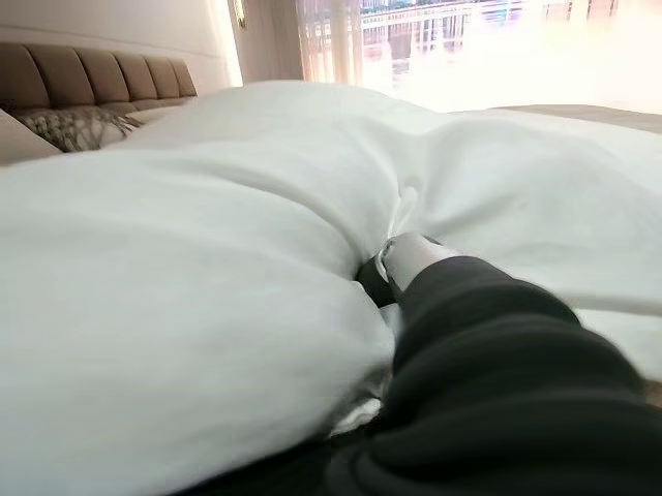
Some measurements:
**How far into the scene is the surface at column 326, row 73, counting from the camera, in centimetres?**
About 297.0 cm.

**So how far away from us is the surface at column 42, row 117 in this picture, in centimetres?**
About 91.8 cm.

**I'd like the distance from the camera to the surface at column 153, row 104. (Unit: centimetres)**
About 157.2 cm.

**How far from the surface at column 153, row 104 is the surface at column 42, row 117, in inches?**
About 29.0 in.

